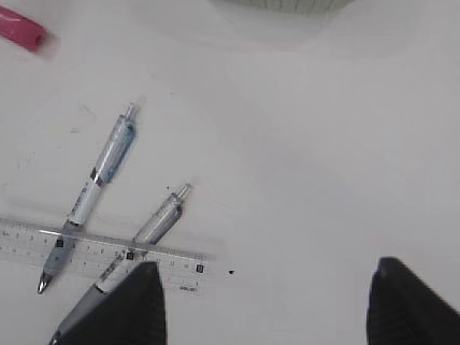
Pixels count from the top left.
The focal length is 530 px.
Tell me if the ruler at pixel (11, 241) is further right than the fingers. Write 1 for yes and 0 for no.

0

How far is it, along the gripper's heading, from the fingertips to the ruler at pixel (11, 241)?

22.4 cm.

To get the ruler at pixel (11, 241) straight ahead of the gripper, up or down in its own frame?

Down.

